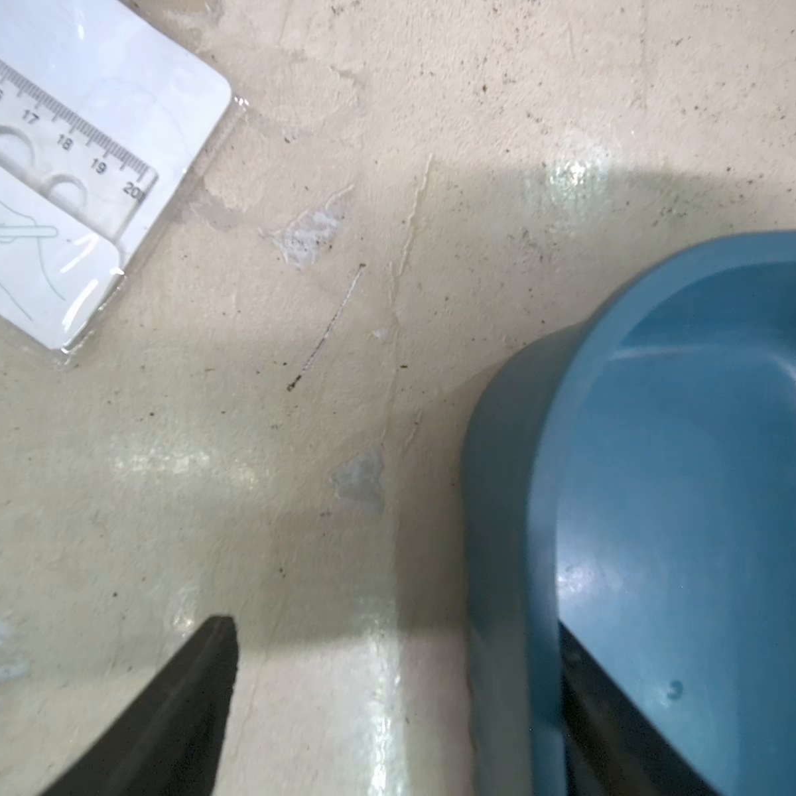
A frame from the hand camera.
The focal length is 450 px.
(1) How far away along the pointing direction is the ruler pack at x=2, y=128 from the gripper fingertips? Measure in mm. Tell me briefly.
Solution: Close to 61 millimetres.
(2) left or right of the jaws: the ruler pack at x=2, y=128
Tell me briefly.
Solution: Left, no doubt.
